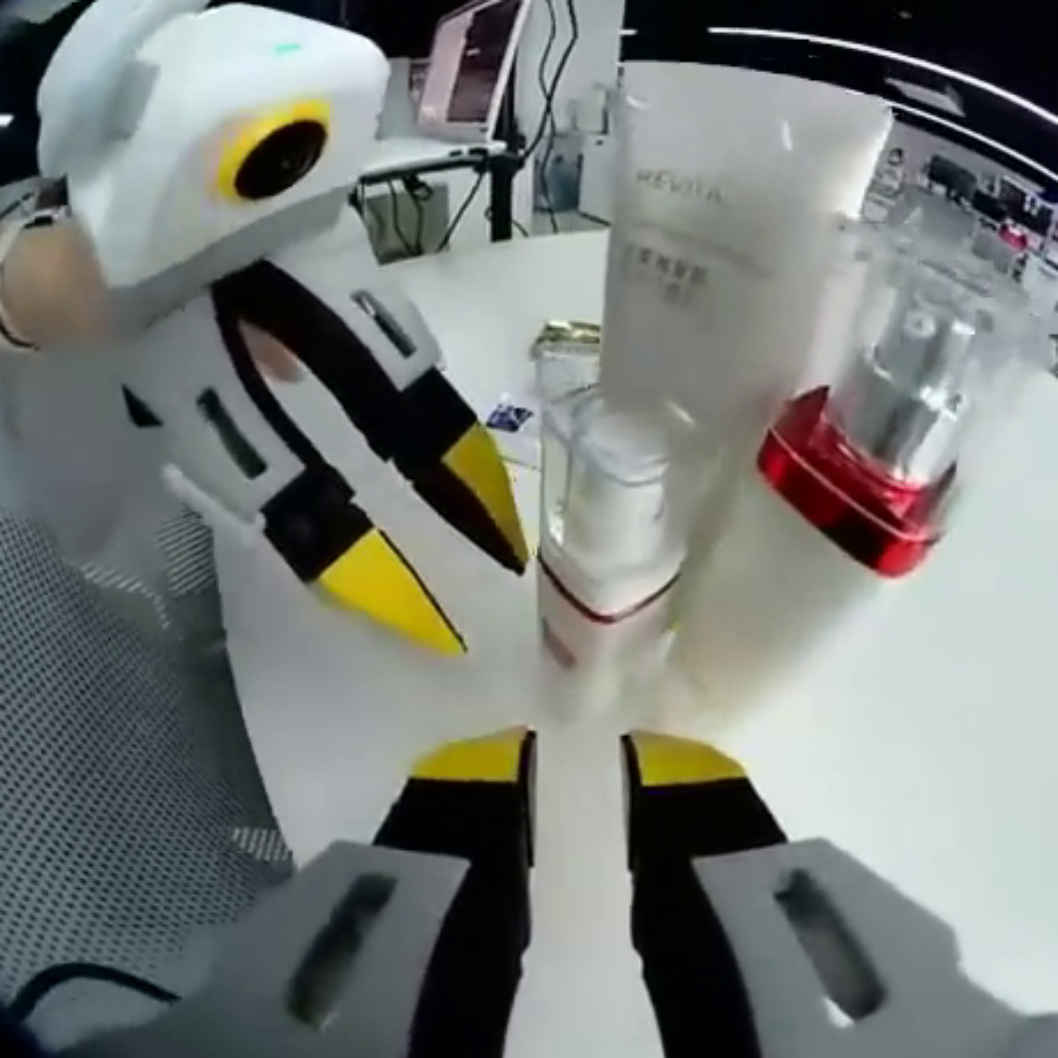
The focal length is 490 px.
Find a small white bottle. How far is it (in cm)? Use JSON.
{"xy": [611, 558], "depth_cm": 9.6}
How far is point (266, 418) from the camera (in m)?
0.10
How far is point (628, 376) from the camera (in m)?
0.11
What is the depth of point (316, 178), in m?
0.08
